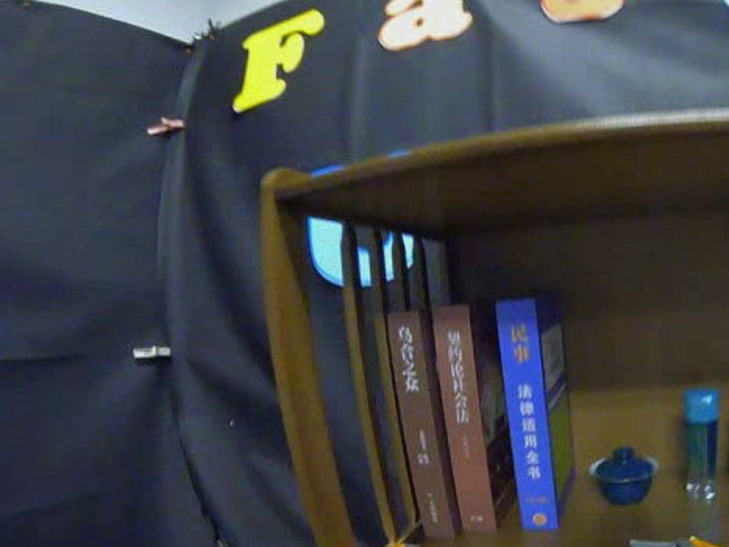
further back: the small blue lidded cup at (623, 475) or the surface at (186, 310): the surface at (186, 310)
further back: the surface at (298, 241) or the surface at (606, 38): the surface at (606, 38)
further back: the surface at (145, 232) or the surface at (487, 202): the surface at (145, 232)
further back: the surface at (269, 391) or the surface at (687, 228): the surface at (269, 391)
